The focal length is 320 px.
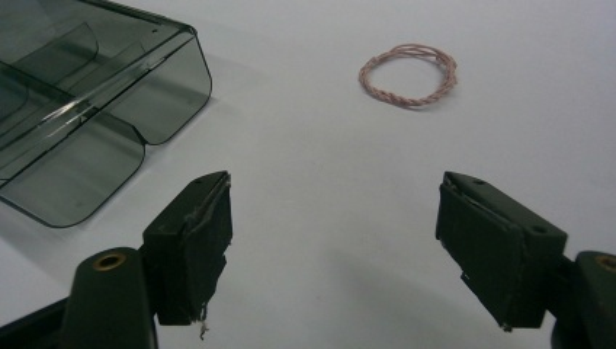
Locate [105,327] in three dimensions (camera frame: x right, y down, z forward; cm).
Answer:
(-3.1, 2.4, 4.8)

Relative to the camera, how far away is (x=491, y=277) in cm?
7.4

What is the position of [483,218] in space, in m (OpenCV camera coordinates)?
(0.042, 0.011, 0.076)

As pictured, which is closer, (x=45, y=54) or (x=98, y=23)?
(x=98, y=23)

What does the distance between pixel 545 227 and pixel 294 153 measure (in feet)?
0.433

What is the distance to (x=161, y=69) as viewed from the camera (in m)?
0.167

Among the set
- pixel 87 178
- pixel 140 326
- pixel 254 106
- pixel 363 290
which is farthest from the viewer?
pixel 254 106

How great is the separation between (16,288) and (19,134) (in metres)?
0.077

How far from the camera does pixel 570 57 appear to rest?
21.2 cm

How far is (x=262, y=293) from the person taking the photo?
140mm

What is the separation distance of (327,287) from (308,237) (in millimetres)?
25

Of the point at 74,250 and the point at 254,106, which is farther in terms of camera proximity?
the point at 254,106

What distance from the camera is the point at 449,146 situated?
177 mm

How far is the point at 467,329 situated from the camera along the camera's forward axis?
0.413ft

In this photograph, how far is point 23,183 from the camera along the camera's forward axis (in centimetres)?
13.1

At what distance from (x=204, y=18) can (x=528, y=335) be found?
0.309 m

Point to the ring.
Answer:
(408,74)

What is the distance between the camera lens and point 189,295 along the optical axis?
67mm
